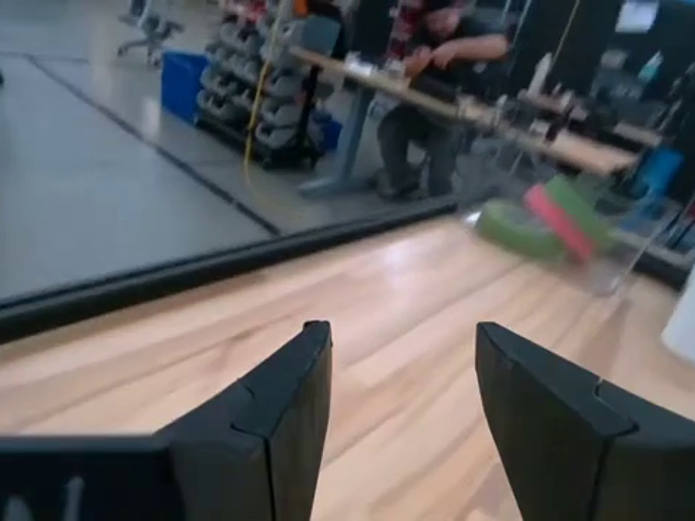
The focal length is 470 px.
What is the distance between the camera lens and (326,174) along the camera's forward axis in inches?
129.80

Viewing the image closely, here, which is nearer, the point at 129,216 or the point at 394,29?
the point at 129,216

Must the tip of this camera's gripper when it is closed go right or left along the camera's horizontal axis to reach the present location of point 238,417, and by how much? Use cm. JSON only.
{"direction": "left", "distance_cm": 2.9}

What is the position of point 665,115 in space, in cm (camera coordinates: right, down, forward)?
(279.9, -128.2, 400.1)

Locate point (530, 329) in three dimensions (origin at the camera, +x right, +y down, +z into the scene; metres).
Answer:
(0.177, 0.066, 0.445)

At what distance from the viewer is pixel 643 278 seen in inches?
25.15

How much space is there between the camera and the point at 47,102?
3212 millimetres

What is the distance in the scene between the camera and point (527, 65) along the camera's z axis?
14.444 feet

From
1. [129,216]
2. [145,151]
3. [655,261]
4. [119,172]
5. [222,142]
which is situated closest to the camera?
[655,261]

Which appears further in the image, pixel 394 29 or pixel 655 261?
pixel 394 29

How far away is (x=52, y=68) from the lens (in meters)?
3.849

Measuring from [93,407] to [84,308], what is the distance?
0.082 metres

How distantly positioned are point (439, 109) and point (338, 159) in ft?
3.394

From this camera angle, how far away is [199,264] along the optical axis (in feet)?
1.243

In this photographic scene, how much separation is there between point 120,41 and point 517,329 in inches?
216.47

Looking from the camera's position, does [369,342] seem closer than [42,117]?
Yes

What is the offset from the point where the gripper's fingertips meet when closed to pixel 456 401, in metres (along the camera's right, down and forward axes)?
(0.064, 0.081, 0.223)

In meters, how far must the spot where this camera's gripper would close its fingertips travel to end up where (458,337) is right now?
0.310

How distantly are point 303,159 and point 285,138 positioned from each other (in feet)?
0.764

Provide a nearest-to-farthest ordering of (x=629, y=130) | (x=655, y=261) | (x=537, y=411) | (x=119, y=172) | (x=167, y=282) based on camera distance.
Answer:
(x=537, y=411) → (x=167, y=282) → (x=655, y=261) → (x=119, y=172) → (x=629, y=130)

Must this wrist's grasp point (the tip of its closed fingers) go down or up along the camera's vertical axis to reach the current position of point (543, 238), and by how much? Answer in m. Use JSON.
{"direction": "up", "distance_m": 0.049}

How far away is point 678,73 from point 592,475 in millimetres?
5066

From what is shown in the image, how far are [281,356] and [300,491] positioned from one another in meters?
0.023

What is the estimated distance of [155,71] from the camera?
15.249 ft

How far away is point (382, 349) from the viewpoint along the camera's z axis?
36.6 cm

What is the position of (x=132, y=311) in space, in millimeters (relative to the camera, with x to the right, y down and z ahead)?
(-152, 36, 336)

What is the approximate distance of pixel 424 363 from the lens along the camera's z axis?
1.189 ft
